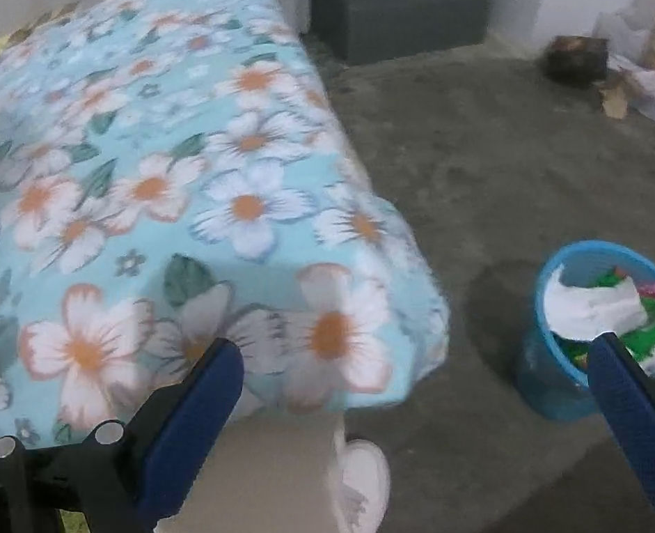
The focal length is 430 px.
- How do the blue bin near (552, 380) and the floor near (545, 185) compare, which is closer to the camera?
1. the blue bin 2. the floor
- 1
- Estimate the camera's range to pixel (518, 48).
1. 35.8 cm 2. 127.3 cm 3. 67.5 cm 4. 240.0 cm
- 2
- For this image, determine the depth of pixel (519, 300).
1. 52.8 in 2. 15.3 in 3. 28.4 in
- 3
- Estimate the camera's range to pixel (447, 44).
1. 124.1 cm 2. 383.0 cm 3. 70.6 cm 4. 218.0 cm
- 1
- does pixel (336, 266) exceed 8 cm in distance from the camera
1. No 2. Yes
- 2
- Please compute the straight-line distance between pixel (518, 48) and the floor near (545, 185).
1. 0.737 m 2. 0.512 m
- 1
